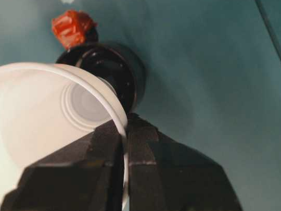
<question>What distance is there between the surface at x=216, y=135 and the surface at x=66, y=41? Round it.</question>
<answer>18 cm</answer>
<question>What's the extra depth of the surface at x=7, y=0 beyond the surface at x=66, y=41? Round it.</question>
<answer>12 cm</answer>
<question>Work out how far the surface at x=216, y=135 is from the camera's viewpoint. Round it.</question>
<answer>31 cm</answer>
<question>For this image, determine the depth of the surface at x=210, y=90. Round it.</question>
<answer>31 cm</answer>
